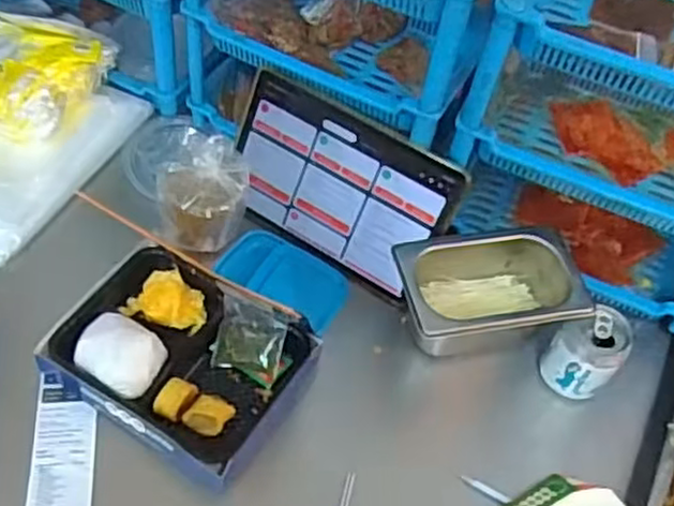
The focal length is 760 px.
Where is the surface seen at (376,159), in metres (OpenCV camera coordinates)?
(0.041, -0.097, 0.788)

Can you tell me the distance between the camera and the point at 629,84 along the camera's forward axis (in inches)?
26.49

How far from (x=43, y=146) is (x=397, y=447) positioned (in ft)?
1.739

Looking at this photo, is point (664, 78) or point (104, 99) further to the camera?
point (104, 99)

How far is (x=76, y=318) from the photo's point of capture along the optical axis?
2.439ft

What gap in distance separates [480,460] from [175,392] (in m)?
0.353

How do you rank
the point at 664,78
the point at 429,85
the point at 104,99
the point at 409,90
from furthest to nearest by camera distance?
the point at 104,99 > the point at 409,90 > the point at 429,85 > the point at 664,78

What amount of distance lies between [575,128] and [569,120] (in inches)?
0.48

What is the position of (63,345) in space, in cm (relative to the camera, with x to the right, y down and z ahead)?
(-26.6, 9.0, 72.5)

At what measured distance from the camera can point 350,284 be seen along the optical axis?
2.775 ft

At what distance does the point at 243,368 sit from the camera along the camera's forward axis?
75.7 cm

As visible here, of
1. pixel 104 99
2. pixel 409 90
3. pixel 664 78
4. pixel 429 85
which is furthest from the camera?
pixel 104 99

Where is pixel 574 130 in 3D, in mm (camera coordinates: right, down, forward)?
(249, -129, 811)

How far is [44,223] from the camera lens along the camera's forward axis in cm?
82.7

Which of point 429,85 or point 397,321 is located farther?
point 397,321

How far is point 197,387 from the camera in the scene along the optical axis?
0.723 metres

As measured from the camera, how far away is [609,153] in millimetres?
804

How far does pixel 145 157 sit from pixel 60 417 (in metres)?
0.333

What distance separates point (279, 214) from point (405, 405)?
0.838ft

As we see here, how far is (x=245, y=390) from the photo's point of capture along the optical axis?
0.752m

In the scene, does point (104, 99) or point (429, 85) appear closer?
point (429, 85)

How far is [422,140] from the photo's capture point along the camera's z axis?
0.766 m

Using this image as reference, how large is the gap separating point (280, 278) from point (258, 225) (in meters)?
0.079
